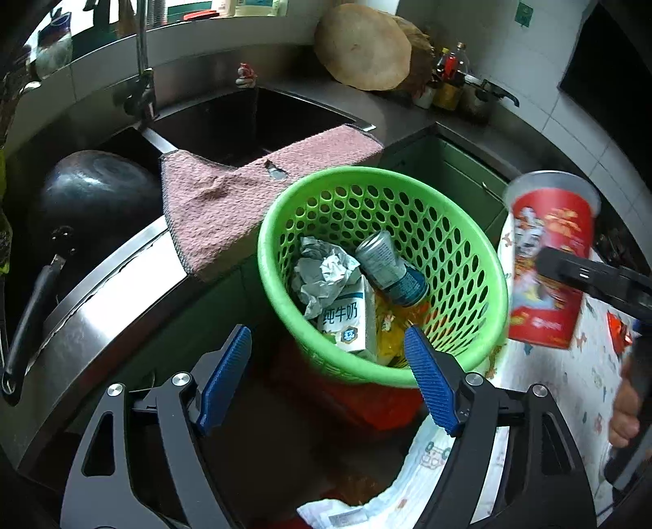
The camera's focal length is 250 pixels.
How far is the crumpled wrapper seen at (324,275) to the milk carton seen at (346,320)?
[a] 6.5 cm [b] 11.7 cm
a
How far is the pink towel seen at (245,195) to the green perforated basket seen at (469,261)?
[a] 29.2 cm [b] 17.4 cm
a
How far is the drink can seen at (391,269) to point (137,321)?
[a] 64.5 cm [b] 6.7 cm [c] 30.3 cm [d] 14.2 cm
c
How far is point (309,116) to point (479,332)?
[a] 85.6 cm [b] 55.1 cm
b
